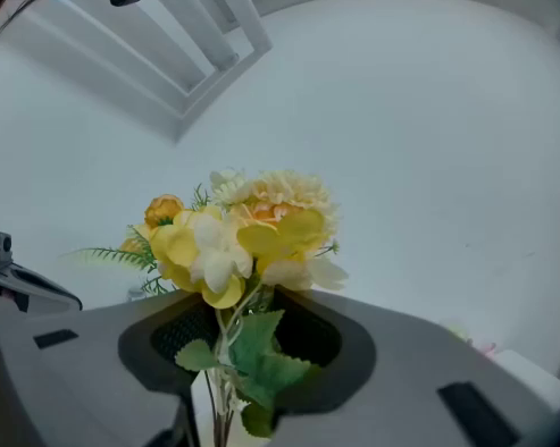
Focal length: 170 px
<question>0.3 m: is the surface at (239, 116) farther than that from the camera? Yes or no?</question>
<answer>Yes.</answer>
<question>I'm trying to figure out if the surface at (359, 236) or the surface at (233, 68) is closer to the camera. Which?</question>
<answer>The surface at (359, 236).</answer>
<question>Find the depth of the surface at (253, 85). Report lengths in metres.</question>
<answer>About 0.580 m.</answer>
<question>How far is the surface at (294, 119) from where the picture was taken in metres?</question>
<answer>About 0.502 m.</answer>
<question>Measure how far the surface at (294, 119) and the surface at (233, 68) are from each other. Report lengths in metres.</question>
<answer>About 0.537 m.</answer>
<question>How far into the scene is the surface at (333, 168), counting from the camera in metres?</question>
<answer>About 0.450 m.</answer>
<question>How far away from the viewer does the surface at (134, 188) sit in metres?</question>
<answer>About 0.502 m.</answer>
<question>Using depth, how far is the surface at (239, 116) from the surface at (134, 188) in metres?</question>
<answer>About 0.505 m.</answer>
